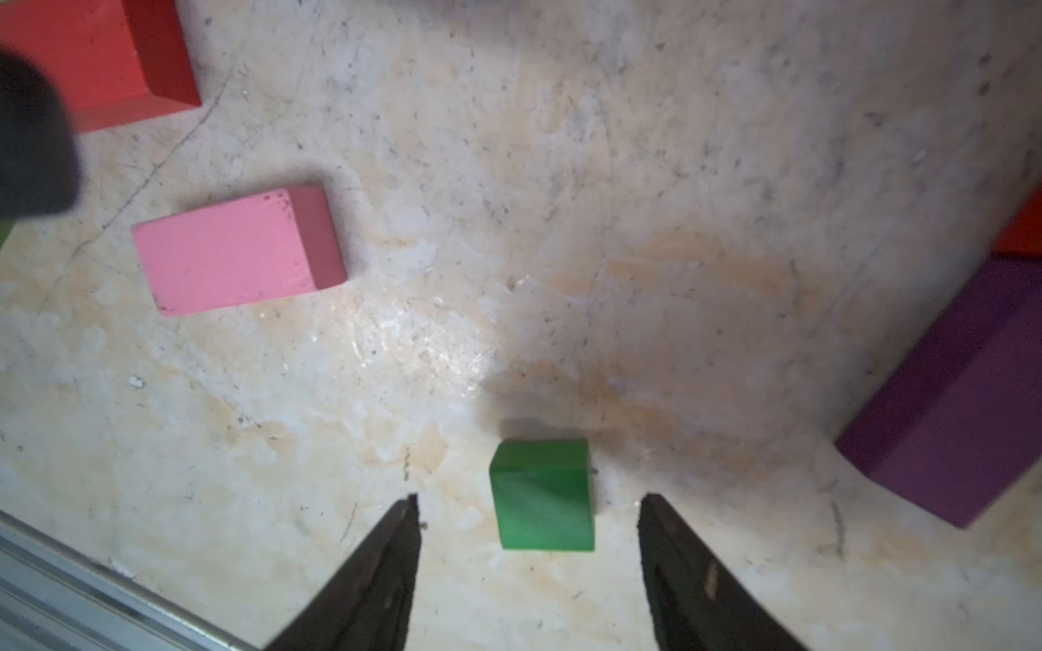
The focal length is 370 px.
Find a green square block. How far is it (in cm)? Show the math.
Position in the image: (537, 471)
Opposite edges: (493, 496), (591, 495)
Size in the image = sqrt((591 - 493)^2 + (496 - 495)^2) = 98 px
True size ≈ 3.1 cm
Distance from the camera = focal length * true size / size in the image = 370 * 3.1 / 98 = 11.7 cm
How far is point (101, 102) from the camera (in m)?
0.11
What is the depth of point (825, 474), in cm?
11.3
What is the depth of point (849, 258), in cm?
9.9
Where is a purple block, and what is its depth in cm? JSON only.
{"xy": [942, 437], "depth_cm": 9.3}
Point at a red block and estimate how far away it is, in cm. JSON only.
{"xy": [106, 48], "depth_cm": 10.3}
